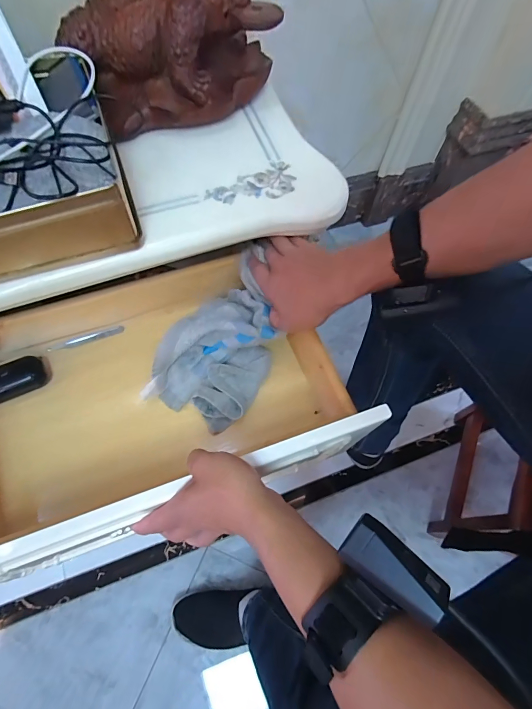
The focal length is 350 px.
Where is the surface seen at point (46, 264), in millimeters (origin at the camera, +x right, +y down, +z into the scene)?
(-223, -85, 359)

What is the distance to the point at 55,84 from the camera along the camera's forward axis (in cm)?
41.9

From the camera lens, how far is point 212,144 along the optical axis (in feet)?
1.615

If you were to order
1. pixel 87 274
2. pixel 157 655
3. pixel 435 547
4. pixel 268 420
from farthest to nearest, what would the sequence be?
1. pixel 435 547
2. pixel 157 655
3. pixel 268 420
4. pixel 87 274

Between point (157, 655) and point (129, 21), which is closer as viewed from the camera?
point (129, 21)

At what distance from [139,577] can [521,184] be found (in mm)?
792

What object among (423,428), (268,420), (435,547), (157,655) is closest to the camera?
(268,420)

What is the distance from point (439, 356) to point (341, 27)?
0.681m

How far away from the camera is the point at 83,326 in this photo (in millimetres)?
498

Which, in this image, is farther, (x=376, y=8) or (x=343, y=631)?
(x=376, y=8)

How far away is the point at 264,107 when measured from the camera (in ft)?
1.721

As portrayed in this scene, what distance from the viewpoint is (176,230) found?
1.367ft

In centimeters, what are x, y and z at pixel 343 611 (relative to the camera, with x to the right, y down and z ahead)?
(4.9, 16.6, 20.1)

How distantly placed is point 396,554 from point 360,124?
3.285 feet

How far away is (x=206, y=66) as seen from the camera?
497 mm

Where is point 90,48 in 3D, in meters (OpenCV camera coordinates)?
(-0.199, -0.335, 0.437)

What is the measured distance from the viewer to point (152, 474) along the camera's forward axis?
43.4 cm

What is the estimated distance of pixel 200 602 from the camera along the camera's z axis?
0.584m

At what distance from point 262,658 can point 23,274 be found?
0.540m

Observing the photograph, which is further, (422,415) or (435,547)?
(422,415)

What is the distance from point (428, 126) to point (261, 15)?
70.7cm

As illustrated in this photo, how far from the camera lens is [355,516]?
0.706 meters

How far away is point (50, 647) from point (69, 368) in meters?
0.533
